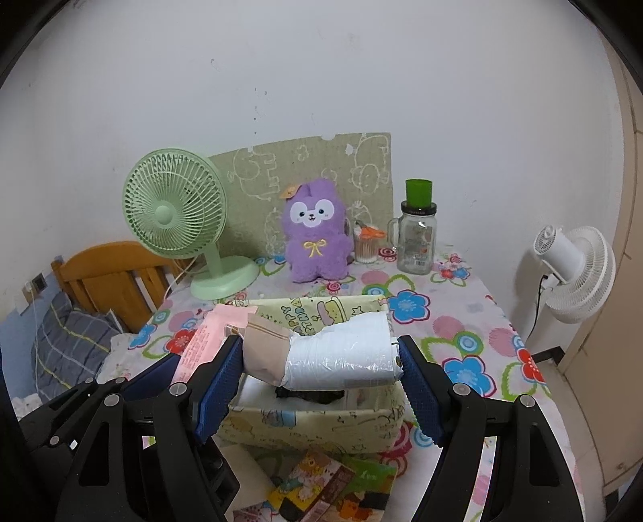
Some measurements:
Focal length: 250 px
Which side of the green lid is the inner side, facing the pink pack, in the image, left or right?
Options: right | left
left
With x increasing to the right across the image, is the x-coordinate of the purple plush greater than that of the pink pack?
Options: yes | no
yes
If the green lid were knocked straight sideways toward the closer of the photo's left and right edges, which edge would it head for, right or left?
Options: right | left
right
If the image's left-right axis were kept as is, which side of the purple plush would the green fan be on: right or left?
Options: right | left
left
Would the claim that the green lid is larger than the purple plush be incorrect for the real objects?
Options: yes | no
yes
In top-left-origin pixel coordinates, is the y of the green lid minus the y of the pink pack positive or negative?
Options: negative | positive
negative
